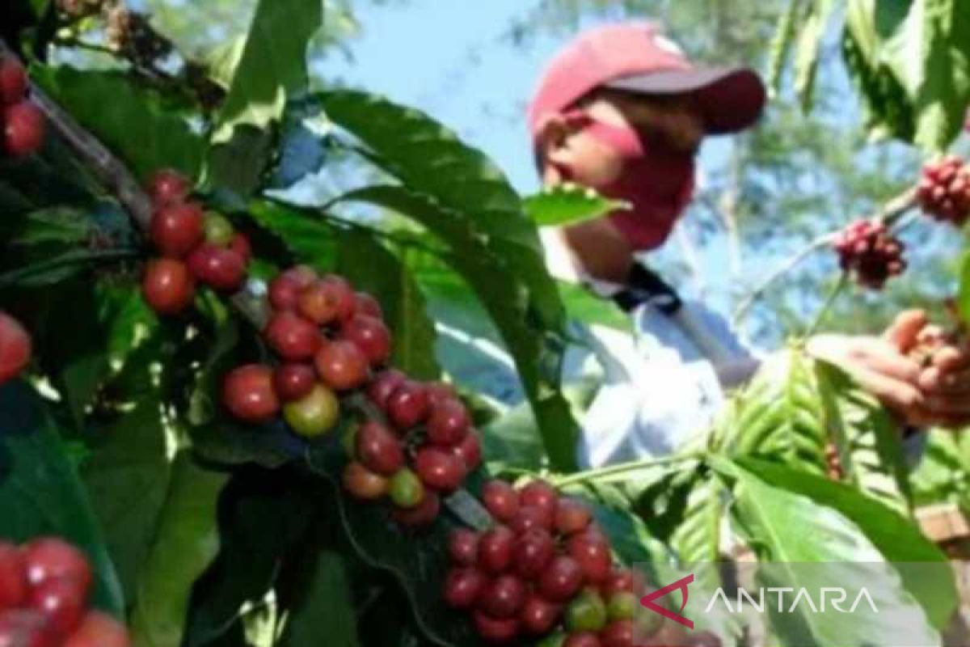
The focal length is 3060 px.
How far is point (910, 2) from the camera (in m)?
2.863
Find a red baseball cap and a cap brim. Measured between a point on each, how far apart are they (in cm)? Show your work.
Red baseball cap: pixel (647, 77), depth ≈ 342.8 cm
Cap brim: pixel (711, 91), depth ≈ 343.9 cm
Difference across the image ≈ 7.4 cm
Depth difference = 343.9 - 342.8 = 1.1 cm
Total distance = √(difference across the image² + depth difference²) = √(7.4² + 1.1²) = 7.5 cm
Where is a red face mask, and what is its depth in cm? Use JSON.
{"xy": [646, 185], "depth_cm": 337.5}
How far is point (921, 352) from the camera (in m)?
3.036
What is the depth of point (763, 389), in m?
2.874
